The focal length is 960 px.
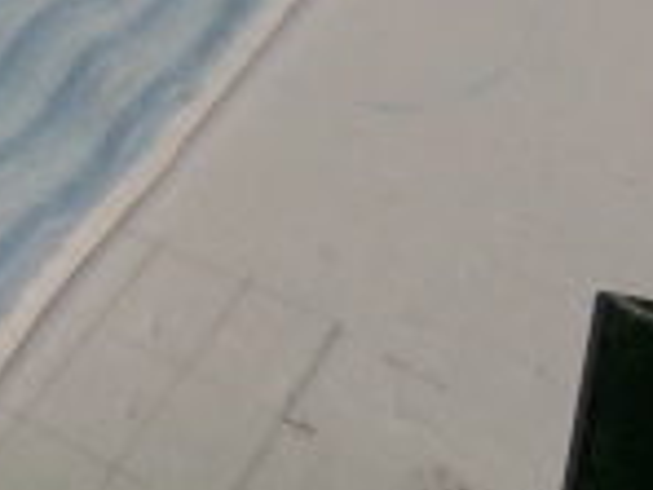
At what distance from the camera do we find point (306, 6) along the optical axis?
256mm

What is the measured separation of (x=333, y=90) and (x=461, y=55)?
0.112 ft

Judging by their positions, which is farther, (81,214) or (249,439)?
(81,214)

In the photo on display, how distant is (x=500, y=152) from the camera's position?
225 mm

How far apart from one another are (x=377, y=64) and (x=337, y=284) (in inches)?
2.82

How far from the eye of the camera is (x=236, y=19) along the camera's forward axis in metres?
0.249

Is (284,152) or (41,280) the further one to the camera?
(284,152)

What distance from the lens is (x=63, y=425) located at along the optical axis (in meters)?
0.162

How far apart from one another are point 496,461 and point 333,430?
1.07 inches

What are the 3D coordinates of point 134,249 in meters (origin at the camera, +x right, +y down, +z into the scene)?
(-0.039, 0.001, 0.192)

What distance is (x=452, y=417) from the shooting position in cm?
17.6

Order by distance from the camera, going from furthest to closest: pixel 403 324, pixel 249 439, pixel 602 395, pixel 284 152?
pixel 284 152 > pixel 403 324 > pixel 249 439 > pixel 602 395

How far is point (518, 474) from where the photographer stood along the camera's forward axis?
0.170 metres

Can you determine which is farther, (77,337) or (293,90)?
(293,90)

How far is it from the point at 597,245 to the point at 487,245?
22 mm

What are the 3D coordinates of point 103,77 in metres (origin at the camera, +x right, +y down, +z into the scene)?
(-0.053, -0.040, 0.227)

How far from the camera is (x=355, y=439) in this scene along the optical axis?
17.0cm

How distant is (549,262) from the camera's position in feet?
0.669

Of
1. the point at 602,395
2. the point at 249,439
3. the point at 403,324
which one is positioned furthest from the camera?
the point at 403,324

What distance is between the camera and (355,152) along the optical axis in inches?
8.66

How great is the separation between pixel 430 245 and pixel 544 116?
51 millimetres

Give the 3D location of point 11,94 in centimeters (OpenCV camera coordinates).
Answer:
(-7.4, -3.6, 22.0)

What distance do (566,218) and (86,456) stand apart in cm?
11.1
